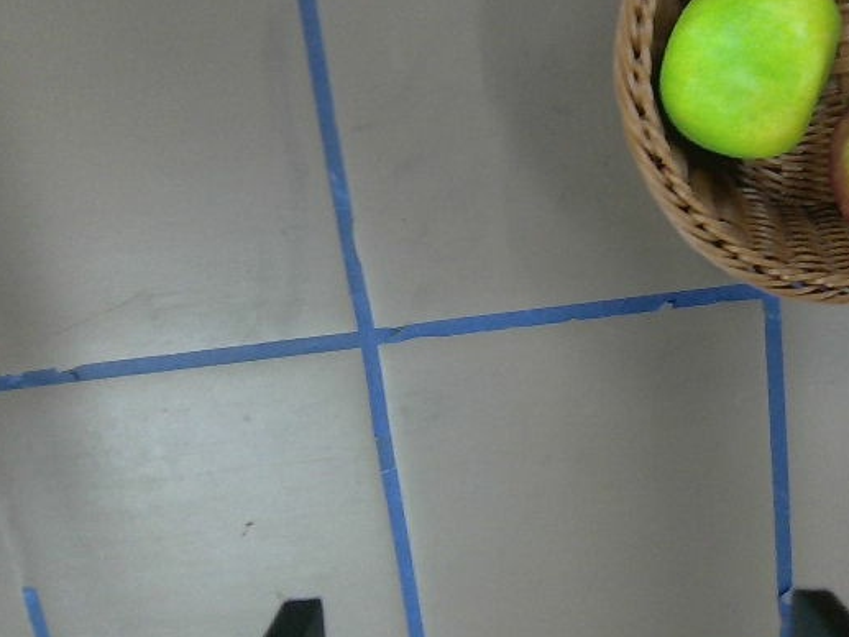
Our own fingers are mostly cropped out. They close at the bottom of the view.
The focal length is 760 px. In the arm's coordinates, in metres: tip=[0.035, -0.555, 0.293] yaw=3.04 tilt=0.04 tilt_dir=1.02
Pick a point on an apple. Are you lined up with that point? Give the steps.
Apple: at (749, 53)
Spot straight below the gripper: (526, 359)
Gap right in the picture ≈ 0.098 m
Gap up in the picture ≈ 0.151 m
Picture right, in the arm's axes = (cos(yaw), sin(yaw)) = (cos(3.04), sin(3.04)) = (-0.995, 0.101)
Picture up, in the arm's axes = (-sin(yaw), cos(yaw)) = (-0.101, -0.995)
Move = gap right × picture right + gap up × picture up = 0.098 × (-0.995, 0.101) + 0.151 × (-0.101, -0.995) = (-0.113, -0.140) m
Target = tip + move = (0.035, -0.555) + (-0.113, -0.140) = (-0.078, -0.695) m
Length of the move = √((-0.113)² + (-0.140)²) = 0.180 m
Lined up (within 0.02 m)? 0.180 ≥ 0.02, so no
